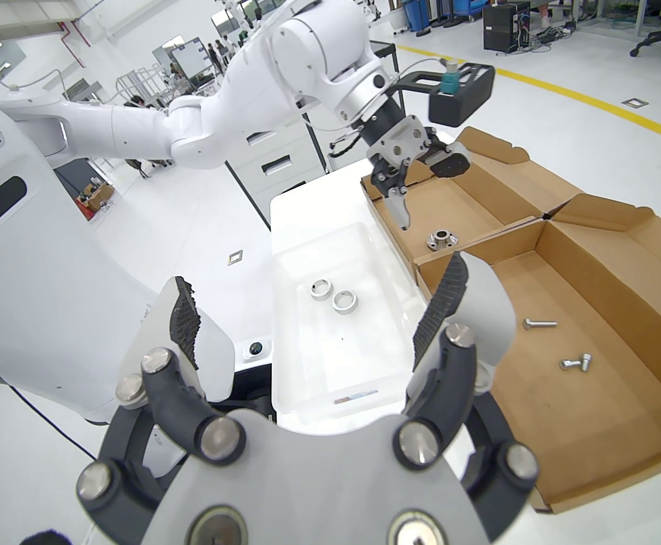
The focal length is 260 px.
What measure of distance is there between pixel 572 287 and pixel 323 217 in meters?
0.544

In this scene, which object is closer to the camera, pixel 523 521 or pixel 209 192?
pixel 523 521

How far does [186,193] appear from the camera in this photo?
3369 mm

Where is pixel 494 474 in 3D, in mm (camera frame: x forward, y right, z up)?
(63, 40, -50)

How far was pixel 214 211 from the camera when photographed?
2.710 meters

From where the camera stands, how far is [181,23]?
4.461 meters

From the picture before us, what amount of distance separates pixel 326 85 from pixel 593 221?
1.554 ft

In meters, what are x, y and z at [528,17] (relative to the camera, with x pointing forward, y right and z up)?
(2.515, 2.181, 2.792)

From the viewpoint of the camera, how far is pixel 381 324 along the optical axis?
456mm

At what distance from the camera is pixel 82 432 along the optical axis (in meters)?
1.430

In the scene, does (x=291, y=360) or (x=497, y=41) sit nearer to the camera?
(x=291, y=360)

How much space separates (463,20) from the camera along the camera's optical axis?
381.8 centimetres

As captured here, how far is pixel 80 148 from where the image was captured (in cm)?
37.4

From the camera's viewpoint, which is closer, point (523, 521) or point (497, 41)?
point (523, 521)

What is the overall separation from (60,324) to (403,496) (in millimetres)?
431

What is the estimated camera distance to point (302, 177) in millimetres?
1141

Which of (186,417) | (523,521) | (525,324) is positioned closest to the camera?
(186,417)

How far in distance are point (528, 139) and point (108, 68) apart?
24.163ft

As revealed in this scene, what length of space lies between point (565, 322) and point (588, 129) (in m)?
2.103

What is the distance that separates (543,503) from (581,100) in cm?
274.7

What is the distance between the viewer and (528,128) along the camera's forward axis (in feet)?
5.902

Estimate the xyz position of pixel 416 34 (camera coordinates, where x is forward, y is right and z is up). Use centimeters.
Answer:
(404.2, 143.4, 398.4)

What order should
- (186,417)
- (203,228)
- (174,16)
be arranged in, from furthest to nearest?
(174,16) → (203,228) → (186,417)
